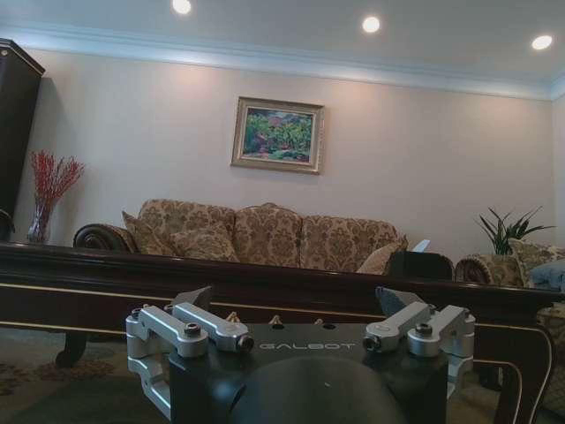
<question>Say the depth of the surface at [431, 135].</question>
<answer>roughly 10.4 feet</answer>
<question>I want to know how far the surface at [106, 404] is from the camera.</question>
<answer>roughly 3.8 feet</answer>
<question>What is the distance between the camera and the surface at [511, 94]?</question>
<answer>roughly 10.7 feet</answer>
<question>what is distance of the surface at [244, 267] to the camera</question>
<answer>roughly 2.8 feet</answer>
